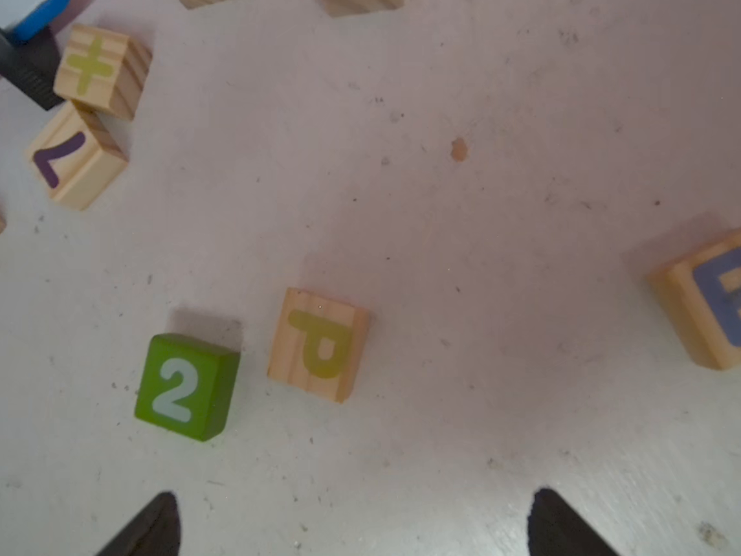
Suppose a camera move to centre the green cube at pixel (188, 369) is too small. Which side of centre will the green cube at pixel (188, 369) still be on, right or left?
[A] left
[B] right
A
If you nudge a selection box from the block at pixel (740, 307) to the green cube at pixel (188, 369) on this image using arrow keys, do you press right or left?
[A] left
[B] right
A
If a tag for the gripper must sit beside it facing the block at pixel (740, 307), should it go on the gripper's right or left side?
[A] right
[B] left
A
